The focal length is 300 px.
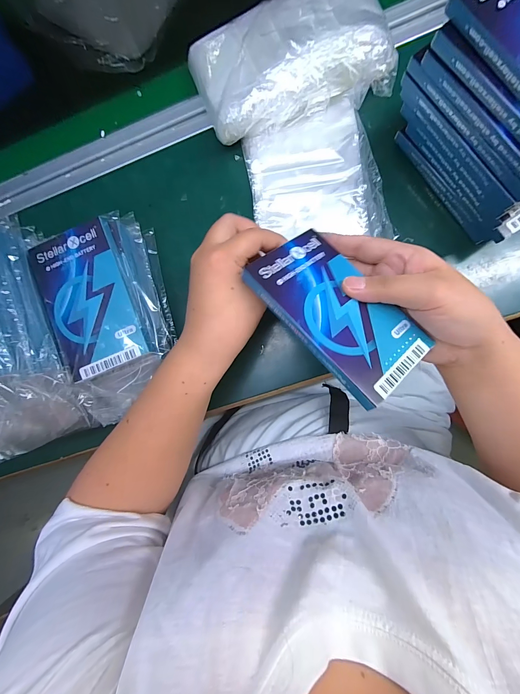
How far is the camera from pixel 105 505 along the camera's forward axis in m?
0.24

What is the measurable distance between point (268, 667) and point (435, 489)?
151mm

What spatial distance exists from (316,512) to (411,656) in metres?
0.08

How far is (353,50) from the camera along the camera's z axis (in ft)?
0.86

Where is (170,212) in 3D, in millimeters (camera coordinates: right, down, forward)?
(-99, -150, 331)

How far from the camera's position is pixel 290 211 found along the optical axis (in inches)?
12.10

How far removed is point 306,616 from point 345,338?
0.16m

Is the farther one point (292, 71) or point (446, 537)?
point (292, 71)

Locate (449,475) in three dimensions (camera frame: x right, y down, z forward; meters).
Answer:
(0.150, 0.102, 0.235)

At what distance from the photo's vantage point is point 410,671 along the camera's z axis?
13.6 cm

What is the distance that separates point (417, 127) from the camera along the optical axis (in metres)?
0.26

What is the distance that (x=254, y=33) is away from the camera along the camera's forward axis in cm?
27.8

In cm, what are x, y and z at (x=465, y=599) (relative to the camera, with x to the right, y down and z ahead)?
(10.4, 12.8, 15.1)

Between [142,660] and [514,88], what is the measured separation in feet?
1.22

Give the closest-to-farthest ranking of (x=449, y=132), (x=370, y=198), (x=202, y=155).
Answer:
(x=449, y=132) < (x=370, y=198) < (x=202, y=155)

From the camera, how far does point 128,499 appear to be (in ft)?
0.80

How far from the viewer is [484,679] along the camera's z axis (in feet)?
0.42

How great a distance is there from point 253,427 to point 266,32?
1.340 ft

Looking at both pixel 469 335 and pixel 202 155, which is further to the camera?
pixel 202 155

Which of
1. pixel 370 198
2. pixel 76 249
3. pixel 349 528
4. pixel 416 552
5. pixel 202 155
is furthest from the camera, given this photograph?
pixel 202 155

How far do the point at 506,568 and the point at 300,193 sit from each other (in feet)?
1.06

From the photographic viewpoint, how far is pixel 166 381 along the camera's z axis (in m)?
0.24

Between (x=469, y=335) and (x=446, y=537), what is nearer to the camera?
(x=446, y=537)
